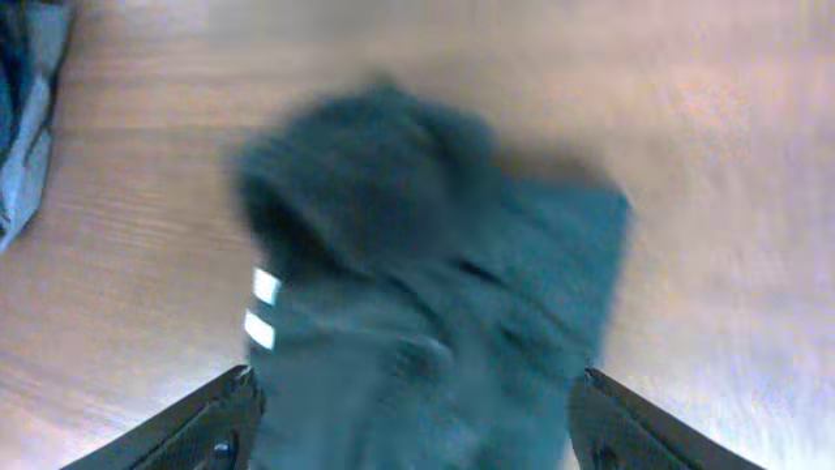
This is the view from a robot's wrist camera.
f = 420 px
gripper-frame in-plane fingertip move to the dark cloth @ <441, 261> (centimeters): right: 1.3, down: 2.6
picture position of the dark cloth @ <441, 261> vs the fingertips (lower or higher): higher
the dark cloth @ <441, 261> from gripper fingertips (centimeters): 11.2
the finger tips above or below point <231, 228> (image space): below
